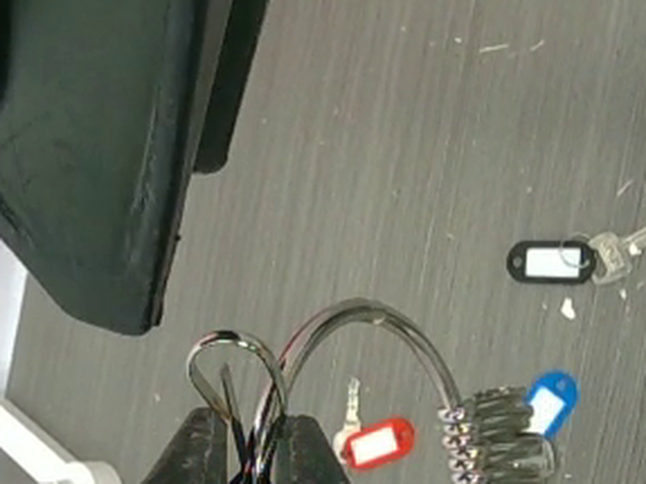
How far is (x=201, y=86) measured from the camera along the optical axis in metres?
0.10

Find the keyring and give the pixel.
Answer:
[352,314]

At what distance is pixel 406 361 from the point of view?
1.661 feet

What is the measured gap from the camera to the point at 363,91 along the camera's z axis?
56.1cm

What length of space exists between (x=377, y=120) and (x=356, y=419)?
0.18 meters

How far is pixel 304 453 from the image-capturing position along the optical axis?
0.387 ft

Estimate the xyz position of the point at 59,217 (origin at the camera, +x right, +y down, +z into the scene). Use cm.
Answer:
(-3.2, -0.3, 10.5)

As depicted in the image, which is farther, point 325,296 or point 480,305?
point 325,296

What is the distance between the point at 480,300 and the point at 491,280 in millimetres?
12

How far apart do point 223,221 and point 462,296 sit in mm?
202

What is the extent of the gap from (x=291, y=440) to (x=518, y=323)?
35.9 cm

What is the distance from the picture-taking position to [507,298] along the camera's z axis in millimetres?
473

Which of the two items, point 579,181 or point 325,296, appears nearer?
point 579,181

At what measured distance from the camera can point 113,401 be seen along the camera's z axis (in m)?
0.67

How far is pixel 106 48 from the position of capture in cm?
9.2

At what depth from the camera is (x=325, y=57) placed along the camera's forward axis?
23.04 inches

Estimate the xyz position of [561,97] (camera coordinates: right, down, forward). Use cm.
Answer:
(12.2, -7.3, 47.3)

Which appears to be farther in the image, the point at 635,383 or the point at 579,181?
the point at 579,181
